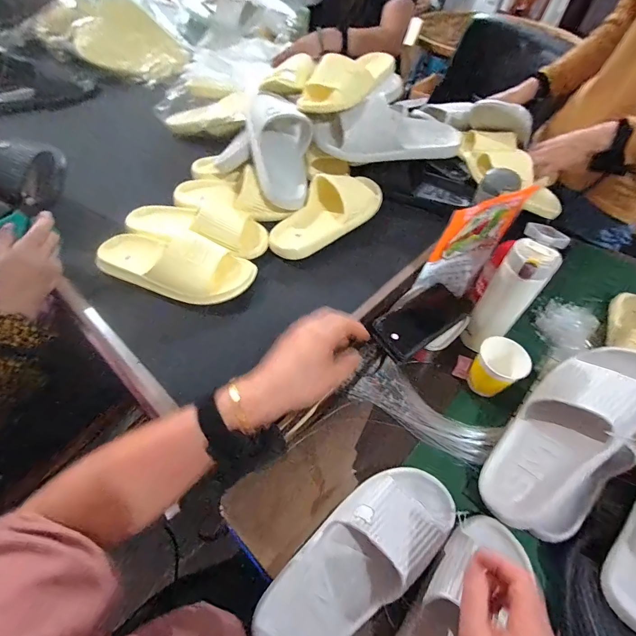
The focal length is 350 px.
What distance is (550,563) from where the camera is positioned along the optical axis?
1.422 ft

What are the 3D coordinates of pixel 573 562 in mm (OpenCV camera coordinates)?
(306, 293, 419)

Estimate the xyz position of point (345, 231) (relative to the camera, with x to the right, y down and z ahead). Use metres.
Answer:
(0.050, -0.155, 0.626)

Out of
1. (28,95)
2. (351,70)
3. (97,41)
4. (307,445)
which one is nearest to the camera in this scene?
(307,445)

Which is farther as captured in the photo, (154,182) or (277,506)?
(154,182)

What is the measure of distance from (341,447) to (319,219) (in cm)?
38.6

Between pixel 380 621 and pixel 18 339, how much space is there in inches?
23.79

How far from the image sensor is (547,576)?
1.398ft

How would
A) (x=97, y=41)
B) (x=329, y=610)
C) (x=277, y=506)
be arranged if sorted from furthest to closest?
(x=97, y=41) > (x=277, y=506) > (x=329, y=610)

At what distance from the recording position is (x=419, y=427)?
52.9 cm

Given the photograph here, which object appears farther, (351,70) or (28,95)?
(28,95)

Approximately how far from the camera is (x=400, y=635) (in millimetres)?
375

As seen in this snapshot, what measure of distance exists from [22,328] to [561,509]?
760mm

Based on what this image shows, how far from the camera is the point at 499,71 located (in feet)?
3.617

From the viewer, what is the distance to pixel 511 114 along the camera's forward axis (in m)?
0.729

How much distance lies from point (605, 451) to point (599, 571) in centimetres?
13.2

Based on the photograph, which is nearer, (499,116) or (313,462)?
(313,462)

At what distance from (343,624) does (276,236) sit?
52.7 centimetres

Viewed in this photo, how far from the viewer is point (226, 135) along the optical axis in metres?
0.770

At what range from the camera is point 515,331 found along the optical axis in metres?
0.661

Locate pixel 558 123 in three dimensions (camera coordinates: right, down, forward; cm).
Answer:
(55.2, -44.6, 80.4)

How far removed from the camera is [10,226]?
1.657ft

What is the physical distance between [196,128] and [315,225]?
0.393 metres
